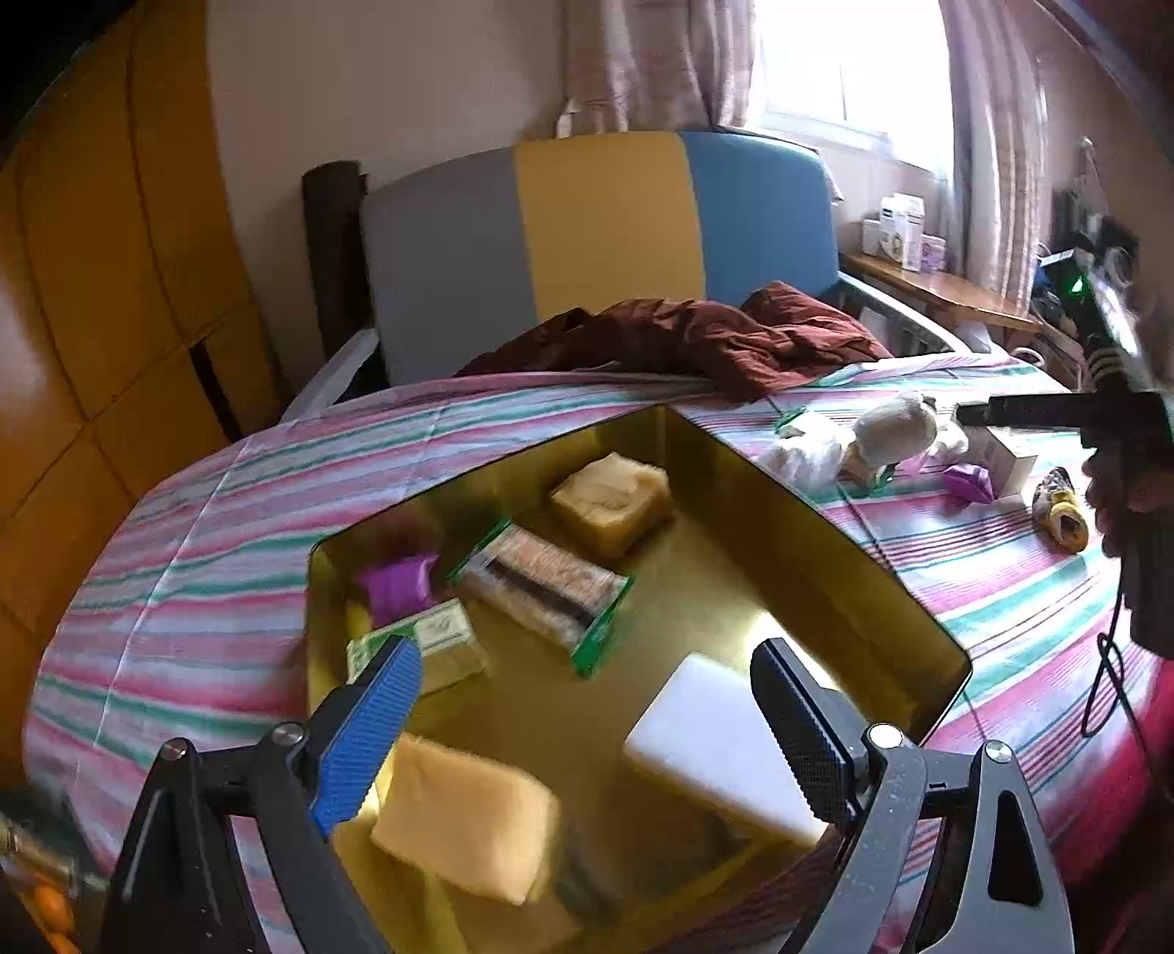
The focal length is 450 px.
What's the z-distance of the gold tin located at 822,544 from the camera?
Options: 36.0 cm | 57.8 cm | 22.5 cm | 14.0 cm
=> 22.5 cm
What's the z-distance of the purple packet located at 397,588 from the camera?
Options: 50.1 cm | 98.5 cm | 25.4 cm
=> 25.4 cm
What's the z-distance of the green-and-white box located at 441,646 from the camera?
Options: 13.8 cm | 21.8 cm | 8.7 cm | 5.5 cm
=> 21.8 cm
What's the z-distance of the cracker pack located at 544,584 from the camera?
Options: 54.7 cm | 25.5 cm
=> 25.5 cm
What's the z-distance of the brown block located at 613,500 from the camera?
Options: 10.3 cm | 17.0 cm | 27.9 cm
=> 27.9 cm
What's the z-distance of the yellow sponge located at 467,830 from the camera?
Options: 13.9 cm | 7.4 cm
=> 13.9 cm
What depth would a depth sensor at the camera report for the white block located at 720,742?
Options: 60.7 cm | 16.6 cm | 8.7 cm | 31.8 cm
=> 16.6 cm
